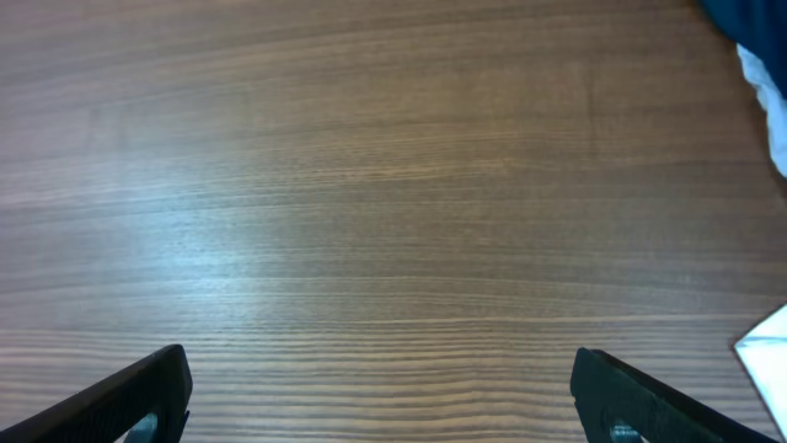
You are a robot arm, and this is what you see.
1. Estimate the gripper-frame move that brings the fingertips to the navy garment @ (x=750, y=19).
right 286 mm, up 86 mm, forward 285 mm
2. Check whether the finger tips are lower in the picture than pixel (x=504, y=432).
no
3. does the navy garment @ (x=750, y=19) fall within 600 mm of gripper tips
yes
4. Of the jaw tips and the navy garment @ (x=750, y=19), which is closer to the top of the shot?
the navy garment @ (x=750, y=19)
